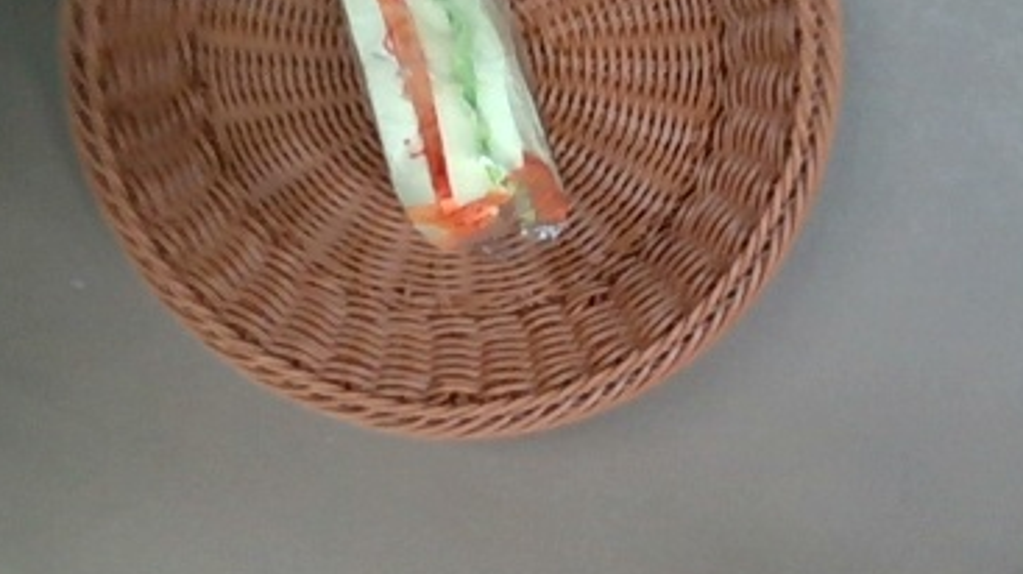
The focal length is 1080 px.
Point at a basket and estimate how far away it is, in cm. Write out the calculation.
Location: (182, 210)
Opposite edges: (62, 45), (840, 45)
Size in the image = 840 - 62 = 778 px
Real size ~ 29.8 cm
Distance = focal length * real size / size in the image = 1080 * 29.8 / 778 = 41.4 cm
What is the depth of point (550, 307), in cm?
46.9
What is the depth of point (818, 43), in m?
0.407
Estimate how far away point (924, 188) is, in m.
0.470
